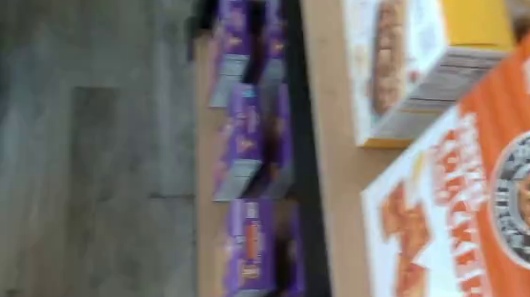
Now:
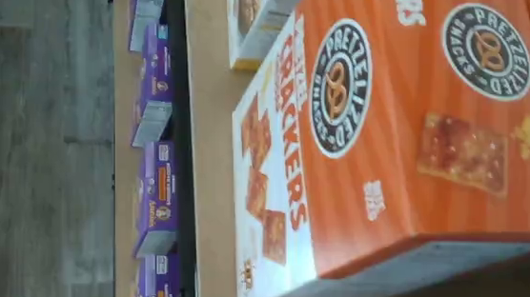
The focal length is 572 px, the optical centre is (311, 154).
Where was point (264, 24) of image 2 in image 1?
[404, 108]
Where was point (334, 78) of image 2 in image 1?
[529, 187]
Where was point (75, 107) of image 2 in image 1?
[158, 162]
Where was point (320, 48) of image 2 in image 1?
[505, 152]
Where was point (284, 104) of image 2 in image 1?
[449, 199]
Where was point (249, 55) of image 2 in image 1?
[383, 136]
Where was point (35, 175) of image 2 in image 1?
[122, 230]
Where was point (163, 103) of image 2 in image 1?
[251, 160]
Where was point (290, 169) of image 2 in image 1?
[462, 269]
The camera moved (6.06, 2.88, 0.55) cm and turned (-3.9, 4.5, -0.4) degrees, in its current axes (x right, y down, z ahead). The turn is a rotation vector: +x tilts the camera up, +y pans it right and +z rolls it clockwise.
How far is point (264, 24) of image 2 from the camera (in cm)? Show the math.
Same point in image 1: (404, 108)
Lens distortion: small
Without the rotation = (404, 108) rotated by (3.9, -4.5, 0.4) degrees = (359, 70)
Parallax in x = 359 - 264 = 95 px
Pixels from centre = 359 - 311 = 48 px
Depth = (focal length * move right - pixels from centre * move ahead) / parallax = (572 * 6.06 - 48 * 0.55) / 95 = (3466.32 - 26.4) / 95 = 3439.92 / 95 = 36.2 cm
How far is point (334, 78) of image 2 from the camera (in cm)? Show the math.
Same point in image 1: (529, 187)
Lens distortion: small
Without the rotation = (529, 187) rotated by (3.9, -4.5, 0.4) degrees = (479, 149)
Parallax in x = 479 - 334 = 145 px
Pixels from centre = 479 - 311 = 168 px
Depth = (focal length * move right - pixels from centre * move ahead) / parallax = (572 * 6.06 - 168 * 0.55) / 145 = (3466.32 - 92.4) / 145 = 3373.92 / 145 = 23.3 cm
